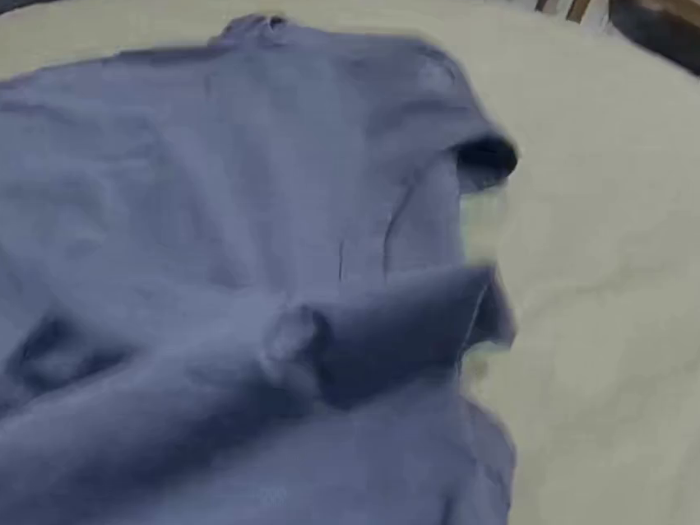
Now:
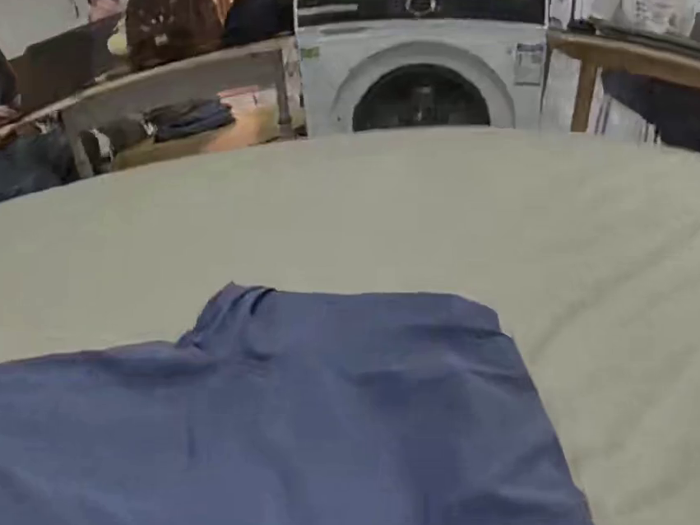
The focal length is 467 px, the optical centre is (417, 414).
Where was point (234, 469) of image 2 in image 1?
[239, 90]
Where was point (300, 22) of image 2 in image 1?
out of view
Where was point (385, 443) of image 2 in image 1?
[355, 87]
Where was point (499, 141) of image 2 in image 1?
[488, 4]
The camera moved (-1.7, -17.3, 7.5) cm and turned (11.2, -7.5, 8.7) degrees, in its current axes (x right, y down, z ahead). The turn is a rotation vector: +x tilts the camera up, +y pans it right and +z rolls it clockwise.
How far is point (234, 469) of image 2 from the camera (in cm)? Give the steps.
Same point in image 1: (239, 90)
Lens distortion: too large to triangulate
Depth ≈ 22.7 cm
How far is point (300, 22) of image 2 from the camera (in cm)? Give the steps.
Same point in image 1: out of view, so can't triangulate
Depth ≈ 81.0 cm
